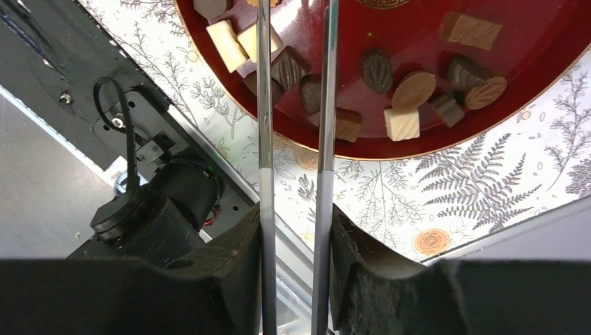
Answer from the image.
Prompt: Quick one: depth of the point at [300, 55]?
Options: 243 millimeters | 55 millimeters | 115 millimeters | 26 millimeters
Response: 243 millimeters

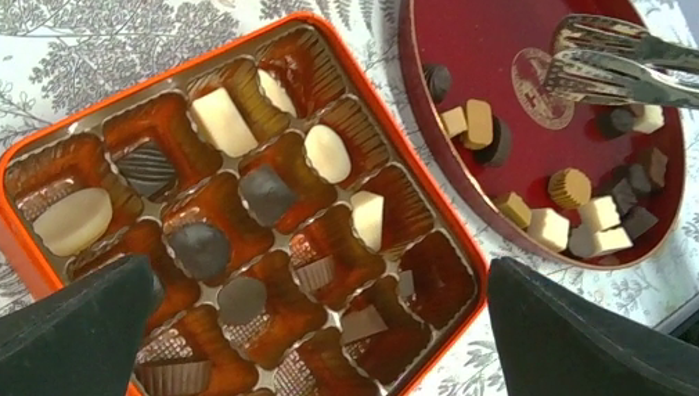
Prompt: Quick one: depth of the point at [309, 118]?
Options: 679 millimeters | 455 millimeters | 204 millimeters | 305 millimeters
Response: 305 millimeters

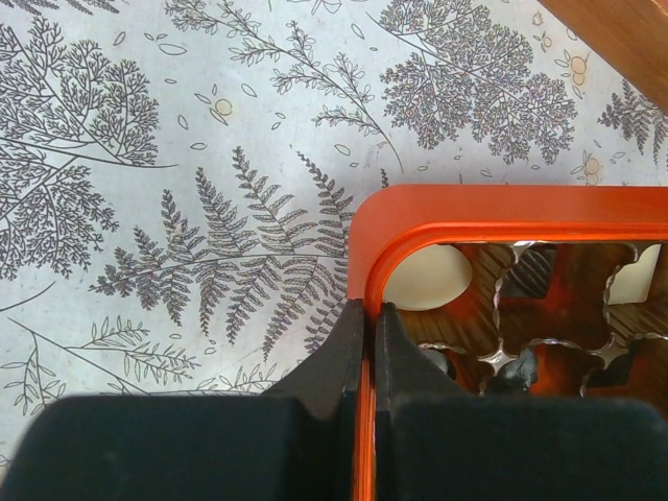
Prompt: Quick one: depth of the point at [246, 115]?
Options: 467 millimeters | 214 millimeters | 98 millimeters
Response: 214 millimeters

